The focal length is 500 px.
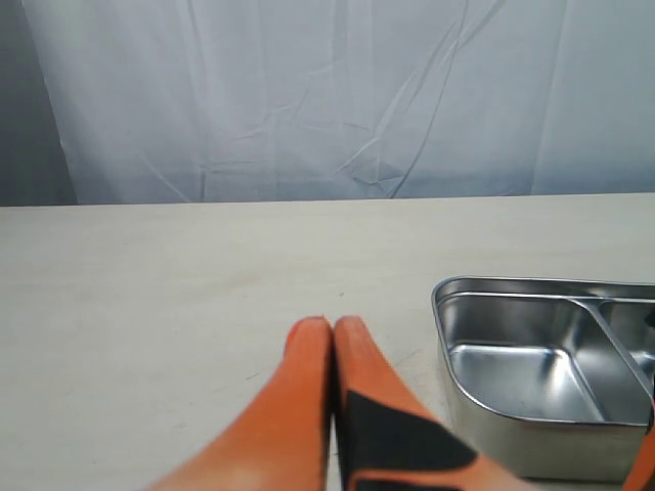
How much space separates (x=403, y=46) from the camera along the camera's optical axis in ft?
2.27

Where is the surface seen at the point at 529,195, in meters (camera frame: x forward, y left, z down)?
(0.817, -0.328, -0.044)

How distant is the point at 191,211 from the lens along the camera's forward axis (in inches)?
26.72

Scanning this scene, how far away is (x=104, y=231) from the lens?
619mm

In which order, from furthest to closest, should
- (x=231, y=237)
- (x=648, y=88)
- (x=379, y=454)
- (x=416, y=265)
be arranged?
(x=648, y=88), (x=231, y=237), (x=416, y=265), (x=379, y=454)

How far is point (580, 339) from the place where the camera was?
414mm

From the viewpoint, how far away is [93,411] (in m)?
0.37

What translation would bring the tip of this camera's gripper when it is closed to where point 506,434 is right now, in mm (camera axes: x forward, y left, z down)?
(184, -106, 94)

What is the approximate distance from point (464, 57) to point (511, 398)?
1.589 ft

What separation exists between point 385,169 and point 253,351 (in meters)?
0.43

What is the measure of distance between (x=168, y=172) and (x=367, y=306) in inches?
16.15

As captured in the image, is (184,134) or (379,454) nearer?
(379,454)

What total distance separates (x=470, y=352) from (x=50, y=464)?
324 millimetres

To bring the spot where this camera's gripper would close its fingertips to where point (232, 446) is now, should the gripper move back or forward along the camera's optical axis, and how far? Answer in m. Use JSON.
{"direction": "back", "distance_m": 0.052}

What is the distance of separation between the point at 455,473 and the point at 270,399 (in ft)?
0.10

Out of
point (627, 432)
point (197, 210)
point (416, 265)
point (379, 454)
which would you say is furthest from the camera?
point (197, 210)

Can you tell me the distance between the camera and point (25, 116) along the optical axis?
68.4 centimetres

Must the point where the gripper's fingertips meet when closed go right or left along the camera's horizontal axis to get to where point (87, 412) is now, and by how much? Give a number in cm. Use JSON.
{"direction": "left", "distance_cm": 17.4}

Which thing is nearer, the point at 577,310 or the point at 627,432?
the point at 627,432

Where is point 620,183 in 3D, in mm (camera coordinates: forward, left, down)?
(816, -472, -63)

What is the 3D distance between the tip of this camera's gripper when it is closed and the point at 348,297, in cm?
38.5

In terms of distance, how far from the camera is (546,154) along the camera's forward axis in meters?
0.78

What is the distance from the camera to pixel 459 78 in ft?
2.36

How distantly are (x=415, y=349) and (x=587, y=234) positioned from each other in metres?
0.34

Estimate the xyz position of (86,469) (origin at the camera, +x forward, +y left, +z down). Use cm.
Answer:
(32.6, 15.3, 15.8)

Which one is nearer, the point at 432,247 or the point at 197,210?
the point at 432,247

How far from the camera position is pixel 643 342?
416mm
